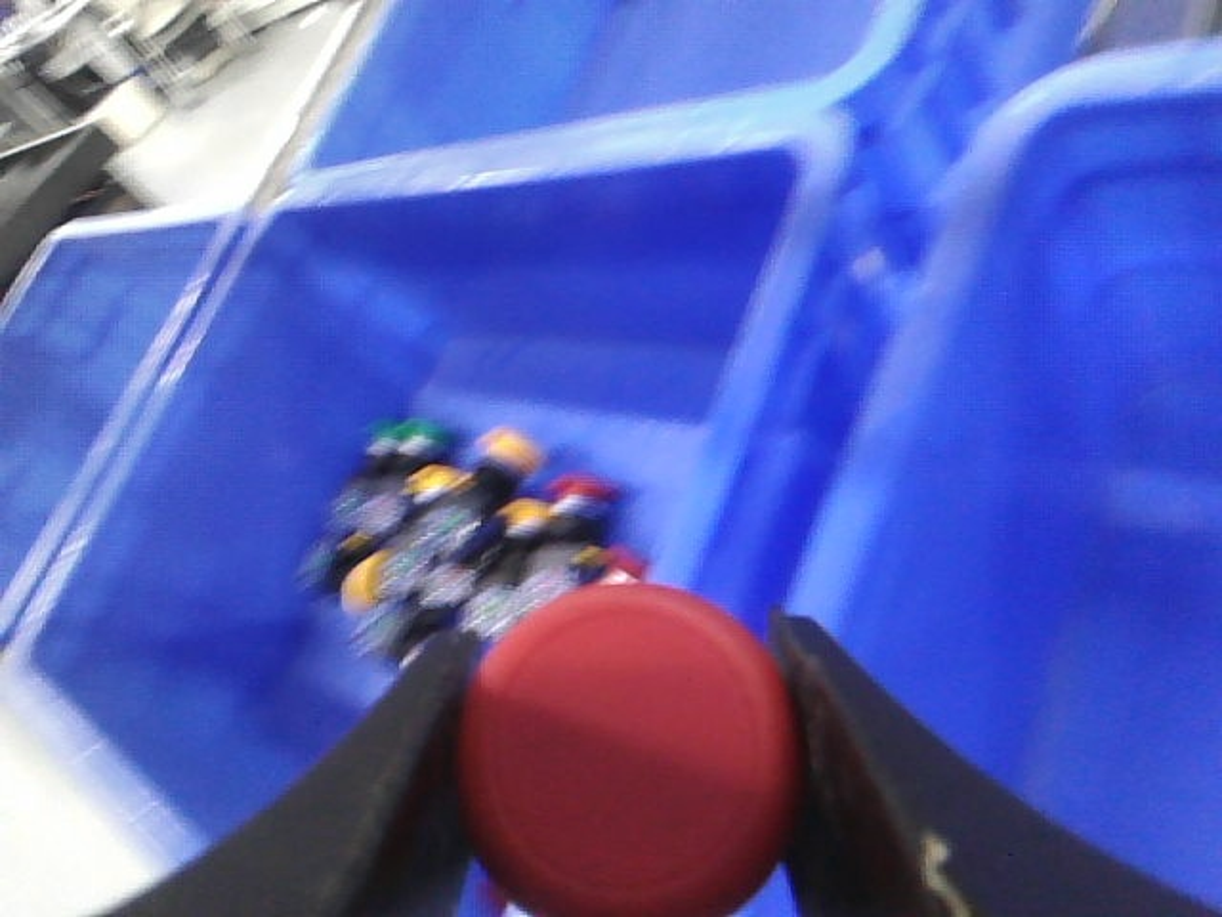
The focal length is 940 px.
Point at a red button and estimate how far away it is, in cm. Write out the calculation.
Location: (631, 740)
Endpoints: (461, 750), (797, 750)
Span in pixels = 797 - 461 = 336 px
Real span ~ 3.5 cm
Distance from the camera = focal length * real span / span in pixels = 940 * 3.5 / 336 = 9.8 cm
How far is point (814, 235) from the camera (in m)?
0.31
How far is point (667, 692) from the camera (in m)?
0.10
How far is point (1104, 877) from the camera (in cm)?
6.4
